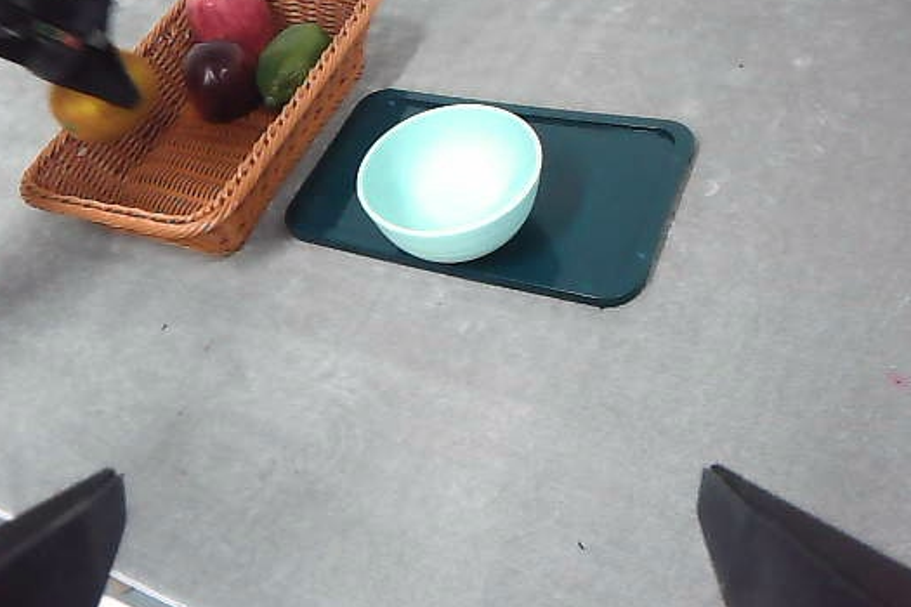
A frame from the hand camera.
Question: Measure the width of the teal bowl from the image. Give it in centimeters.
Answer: 12.0

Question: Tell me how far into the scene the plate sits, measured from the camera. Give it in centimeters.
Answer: 52.2

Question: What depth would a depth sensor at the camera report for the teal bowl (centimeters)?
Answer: 55.3

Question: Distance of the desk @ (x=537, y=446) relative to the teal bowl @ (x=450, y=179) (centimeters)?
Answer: 20.9

